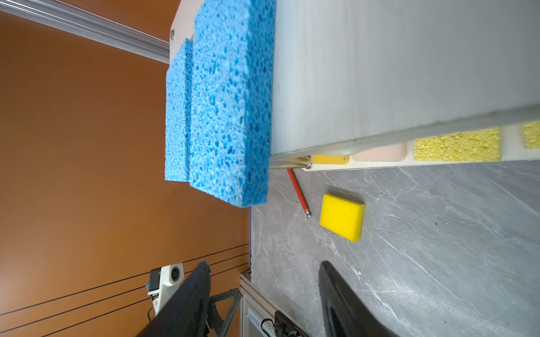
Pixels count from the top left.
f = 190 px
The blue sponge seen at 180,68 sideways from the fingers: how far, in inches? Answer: left by 2.9 in
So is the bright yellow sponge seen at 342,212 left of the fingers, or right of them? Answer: right
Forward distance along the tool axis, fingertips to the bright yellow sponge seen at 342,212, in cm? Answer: around 25.2 cm
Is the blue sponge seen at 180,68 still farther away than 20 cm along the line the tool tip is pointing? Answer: no
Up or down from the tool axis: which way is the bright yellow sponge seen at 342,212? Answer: down
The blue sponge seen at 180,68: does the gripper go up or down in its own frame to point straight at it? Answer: up
